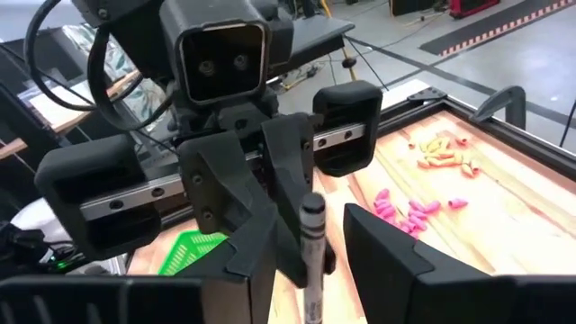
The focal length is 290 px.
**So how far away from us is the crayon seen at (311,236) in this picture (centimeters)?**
9.8 centimetres.

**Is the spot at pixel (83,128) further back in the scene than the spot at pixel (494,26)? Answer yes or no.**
No.

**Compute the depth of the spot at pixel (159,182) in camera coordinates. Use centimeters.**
15.3 centimetres.

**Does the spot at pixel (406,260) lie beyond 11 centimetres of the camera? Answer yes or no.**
No.

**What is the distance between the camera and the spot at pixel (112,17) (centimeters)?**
17.5 centimetres.

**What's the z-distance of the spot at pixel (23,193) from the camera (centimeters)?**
214.1 centimetres.

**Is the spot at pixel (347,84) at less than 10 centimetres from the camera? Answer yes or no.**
No.

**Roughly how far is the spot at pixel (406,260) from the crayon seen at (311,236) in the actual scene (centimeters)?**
3.8 centimetres.

